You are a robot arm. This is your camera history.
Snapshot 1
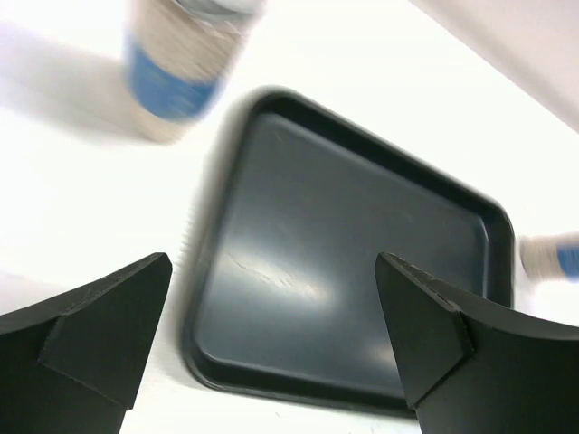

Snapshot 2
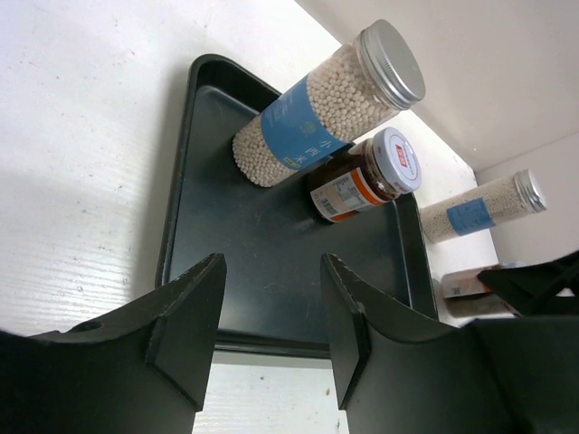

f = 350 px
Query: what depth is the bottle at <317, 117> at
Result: About 244 mm.
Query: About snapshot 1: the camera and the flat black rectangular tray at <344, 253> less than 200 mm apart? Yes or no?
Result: no
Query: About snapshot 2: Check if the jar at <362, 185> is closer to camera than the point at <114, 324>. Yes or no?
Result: no
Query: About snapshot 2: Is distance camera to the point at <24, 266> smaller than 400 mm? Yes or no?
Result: yes
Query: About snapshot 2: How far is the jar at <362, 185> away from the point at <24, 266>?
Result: Roughly 250 mm.
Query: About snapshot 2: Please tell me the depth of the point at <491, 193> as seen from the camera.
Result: Estimated at 462 mm.
